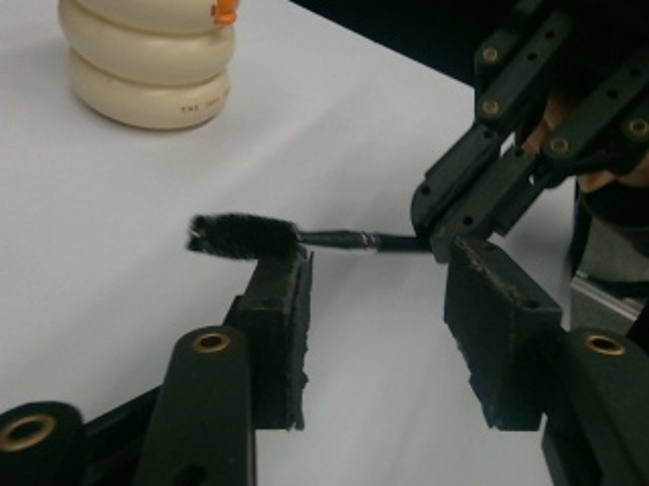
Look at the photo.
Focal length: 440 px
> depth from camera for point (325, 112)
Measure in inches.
14 inches, roughly.
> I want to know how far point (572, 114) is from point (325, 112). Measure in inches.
Around 10 inches.
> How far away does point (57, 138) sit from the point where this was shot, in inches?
I'd estimate 10 inches.
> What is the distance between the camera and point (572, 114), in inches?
Around 5 inches.
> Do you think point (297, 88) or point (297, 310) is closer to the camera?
Looks like point (297, 310).
